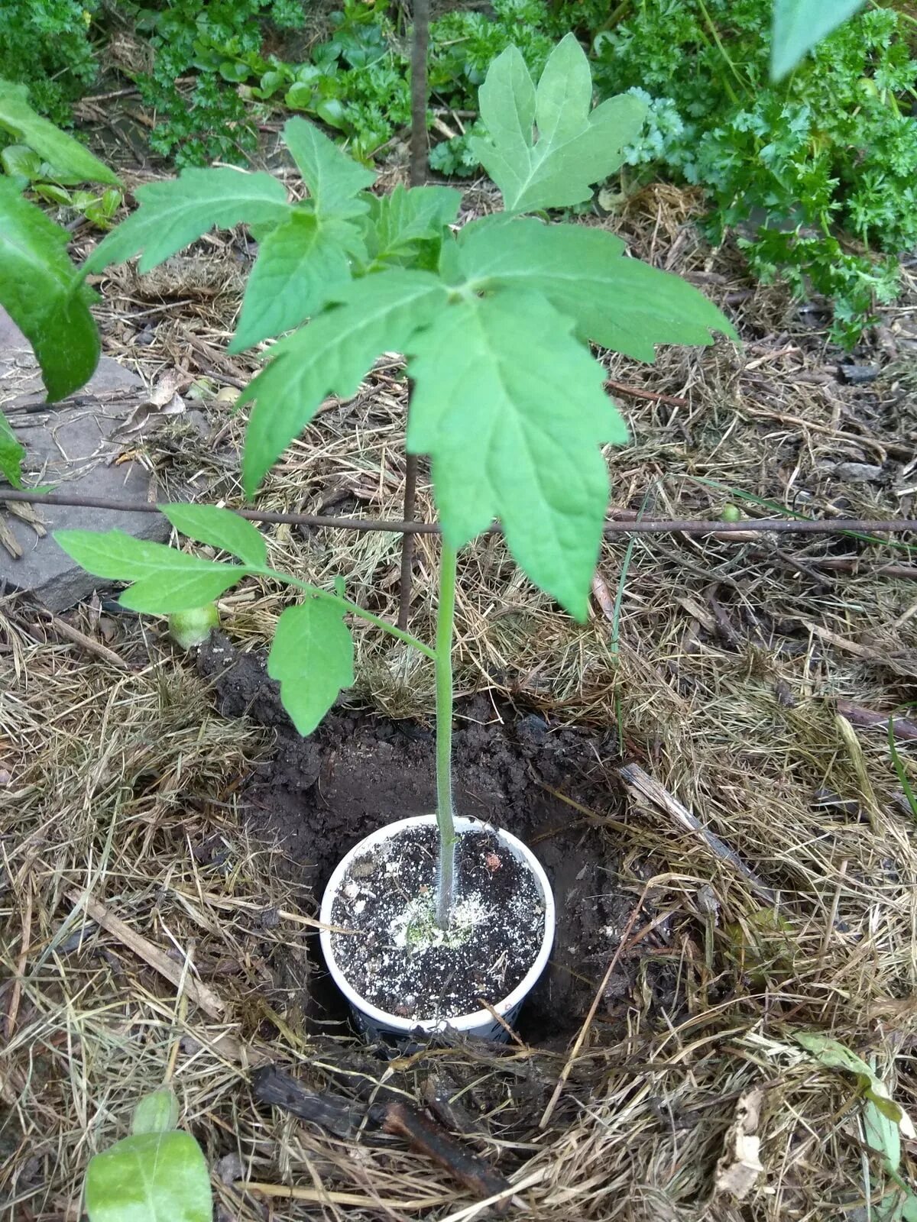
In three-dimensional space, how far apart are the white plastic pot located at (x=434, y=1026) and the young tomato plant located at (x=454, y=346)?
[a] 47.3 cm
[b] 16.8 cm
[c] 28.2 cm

[c] 28.2 cm

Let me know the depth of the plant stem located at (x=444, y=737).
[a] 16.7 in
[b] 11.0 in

[a] 16.7 in

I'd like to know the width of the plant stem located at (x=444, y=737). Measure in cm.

0.5 cm

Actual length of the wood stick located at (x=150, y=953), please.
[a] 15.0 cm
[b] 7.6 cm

[b] 7.6 cm

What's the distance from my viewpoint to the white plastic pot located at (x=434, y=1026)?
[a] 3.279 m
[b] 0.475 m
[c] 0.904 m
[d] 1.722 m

[b] 0.475 m

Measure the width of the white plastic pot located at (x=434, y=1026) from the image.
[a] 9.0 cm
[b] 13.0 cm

[a] 9.0 cm

